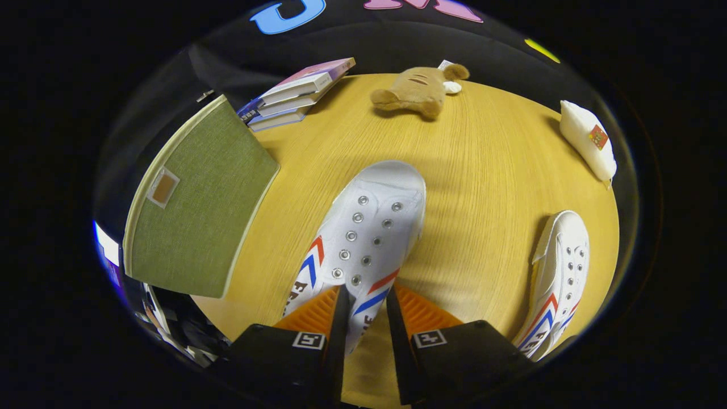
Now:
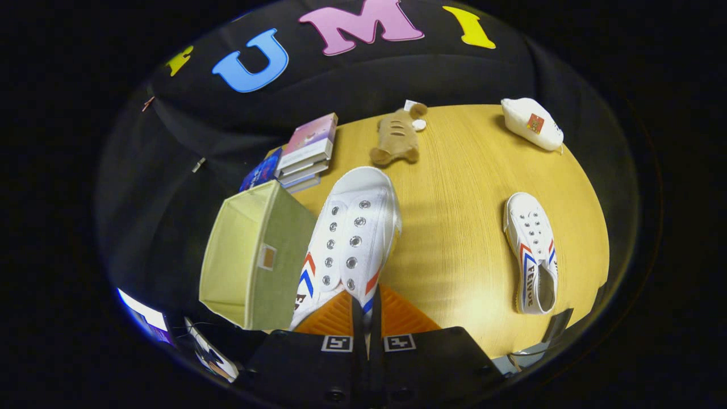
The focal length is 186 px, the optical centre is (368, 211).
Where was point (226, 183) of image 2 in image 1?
hidden
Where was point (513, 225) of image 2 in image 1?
[553, 259]
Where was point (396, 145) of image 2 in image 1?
[411, 91]
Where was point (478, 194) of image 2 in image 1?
[511, 191]
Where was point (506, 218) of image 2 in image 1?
[545, 244]
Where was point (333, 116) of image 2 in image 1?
[350, 59]
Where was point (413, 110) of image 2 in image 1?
[448, 70]
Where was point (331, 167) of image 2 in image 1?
[322, 105]
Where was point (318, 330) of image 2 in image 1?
on the gripper
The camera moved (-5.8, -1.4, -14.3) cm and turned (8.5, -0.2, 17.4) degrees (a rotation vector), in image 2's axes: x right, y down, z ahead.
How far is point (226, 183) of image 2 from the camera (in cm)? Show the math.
In image 1: hidden, so can't triangulate
Depth by eye ≈ 89.7 cm
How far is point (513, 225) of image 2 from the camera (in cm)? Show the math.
In image 1: (553, 259)
Lens distortion: too large to triangulate
Depth by eye ≈ 23.3 cm
